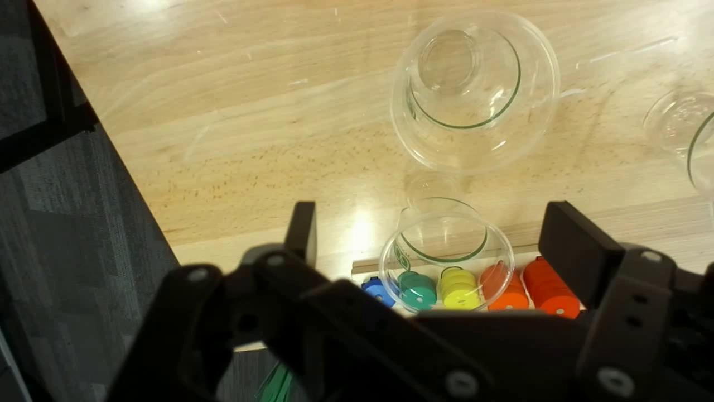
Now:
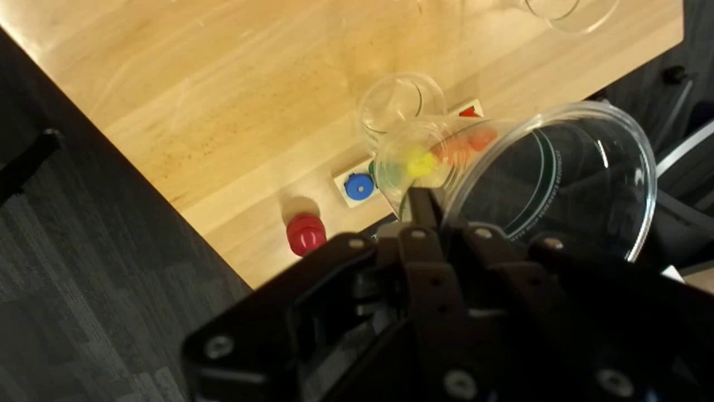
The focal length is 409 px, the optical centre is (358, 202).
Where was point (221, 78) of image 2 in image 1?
[255, 123]
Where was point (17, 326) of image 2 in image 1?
[63, 238]
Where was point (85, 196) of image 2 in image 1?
hidden
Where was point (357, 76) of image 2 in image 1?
[420, 170]
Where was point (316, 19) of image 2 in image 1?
[389, 91]
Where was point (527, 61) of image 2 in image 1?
[658, 223]
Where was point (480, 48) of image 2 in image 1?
[597, 187]
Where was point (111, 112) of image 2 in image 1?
[124, 120]
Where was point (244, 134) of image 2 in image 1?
[264, 190]
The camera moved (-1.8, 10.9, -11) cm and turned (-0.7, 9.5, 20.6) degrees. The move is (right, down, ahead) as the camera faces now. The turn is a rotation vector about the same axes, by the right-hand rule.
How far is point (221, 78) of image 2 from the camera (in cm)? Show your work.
In image 1: (255, 123)
Lens distortion: small
With the camera's turn undone = (255, 123) rotated by (0.7, -9.5, -20.6) degrees = (156, 169)
Parallax in y = 169 - 78 = 91 px
Pixels from centre = 169 - 202 = -33 px
Depth = (focal length * move down - pixels from centre * move ahead) / parallax = (409 * 10.9 - (-33) * (-11)) / 91 = (4458.1 - 363) / 91 = 4095.1 / 91 = 45.0 cm
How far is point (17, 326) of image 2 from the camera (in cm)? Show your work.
In image 1: (63, 238)
Lens distortion: small
With the camera's turn undone = (63, 238) rotated by (0.7, -9.5, -20.6) degrees = (-15, 367)
Parallax in y = 367 - 326 = 41 px
Pixels from centre = 367 - 202 = 165 px
Depth = (focal length * move down - pixels from centre * move ahead) / parallax = (409 * 10.9 - 165 * (-11)) / 41 = (4458.1 - (-1815)) / 41 = 6273.1 / 41 = 153.0 cm
